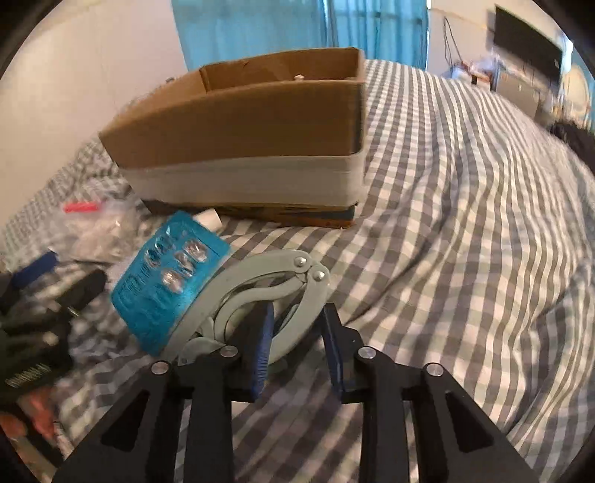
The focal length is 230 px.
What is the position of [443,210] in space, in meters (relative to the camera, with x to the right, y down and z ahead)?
(0.114, -0.030, 0.149)

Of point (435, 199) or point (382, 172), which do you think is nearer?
point (435, 199)

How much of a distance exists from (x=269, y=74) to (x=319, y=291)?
0.258m

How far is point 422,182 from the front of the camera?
16.7cm

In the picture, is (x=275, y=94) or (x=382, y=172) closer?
(x=275, y=94)

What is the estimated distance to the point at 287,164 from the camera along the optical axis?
12.6cm

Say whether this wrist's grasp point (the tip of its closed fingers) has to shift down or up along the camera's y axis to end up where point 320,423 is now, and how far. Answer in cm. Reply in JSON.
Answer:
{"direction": "down", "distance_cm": 5.3}

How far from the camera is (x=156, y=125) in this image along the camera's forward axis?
112 millimetres

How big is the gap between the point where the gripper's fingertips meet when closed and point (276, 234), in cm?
6.0

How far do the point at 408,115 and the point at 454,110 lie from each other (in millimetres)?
84

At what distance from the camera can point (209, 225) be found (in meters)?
0.168

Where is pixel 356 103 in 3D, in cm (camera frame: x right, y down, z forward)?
(2.8, -6.8, 8.8)

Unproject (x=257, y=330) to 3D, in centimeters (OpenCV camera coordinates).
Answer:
(-1.6, 3.4, 9.2)

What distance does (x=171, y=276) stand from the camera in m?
0.135

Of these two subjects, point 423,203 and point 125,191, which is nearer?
point 423,203

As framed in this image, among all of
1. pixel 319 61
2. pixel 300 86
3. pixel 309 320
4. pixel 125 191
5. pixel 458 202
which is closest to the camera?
pixel 300 86

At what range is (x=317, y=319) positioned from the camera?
0.121m

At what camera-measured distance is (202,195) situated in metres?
0.161

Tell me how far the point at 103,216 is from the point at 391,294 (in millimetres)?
231

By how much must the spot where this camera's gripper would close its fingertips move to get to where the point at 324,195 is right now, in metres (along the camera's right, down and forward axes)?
(0.017, -0.071, 0.013)

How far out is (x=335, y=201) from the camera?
14.6cm

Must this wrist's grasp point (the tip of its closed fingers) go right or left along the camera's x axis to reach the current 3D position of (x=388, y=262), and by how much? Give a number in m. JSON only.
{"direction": "right", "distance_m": 0.057}

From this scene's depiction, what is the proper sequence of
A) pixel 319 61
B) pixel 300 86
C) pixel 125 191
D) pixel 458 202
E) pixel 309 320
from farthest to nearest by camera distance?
pixel 125 191
pixel 319 61
pixel 458 202
pixel 309 320
pixel 300 86

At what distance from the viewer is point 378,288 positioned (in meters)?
0.130

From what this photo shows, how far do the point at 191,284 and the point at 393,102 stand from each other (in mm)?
359

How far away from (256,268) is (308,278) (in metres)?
0.027

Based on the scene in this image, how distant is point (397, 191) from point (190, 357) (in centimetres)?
19.7
